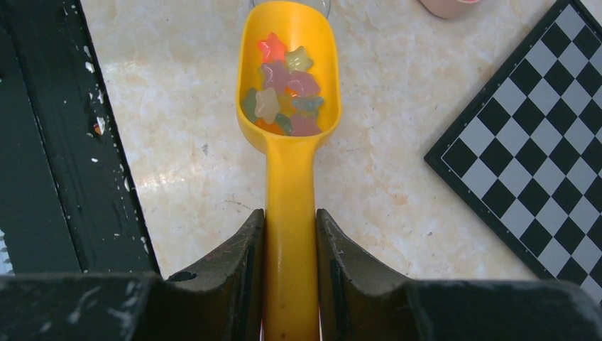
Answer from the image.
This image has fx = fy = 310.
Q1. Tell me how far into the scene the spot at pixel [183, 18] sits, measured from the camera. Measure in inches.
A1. It's roughly 13.1 in from the lens.

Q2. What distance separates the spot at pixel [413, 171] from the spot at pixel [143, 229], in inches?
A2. 12.2 in or so.

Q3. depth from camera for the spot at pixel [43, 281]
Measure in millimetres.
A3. The camera is 34 mm from the spot at pixel [43, 281].

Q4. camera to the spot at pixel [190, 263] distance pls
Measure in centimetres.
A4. Looks like 32.0 cm.

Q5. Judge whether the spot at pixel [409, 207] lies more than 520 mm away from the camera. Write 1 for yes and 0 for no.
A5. 0

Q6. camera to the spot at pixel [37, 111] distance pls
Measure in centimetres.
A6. Estimated at 29.8 cm.

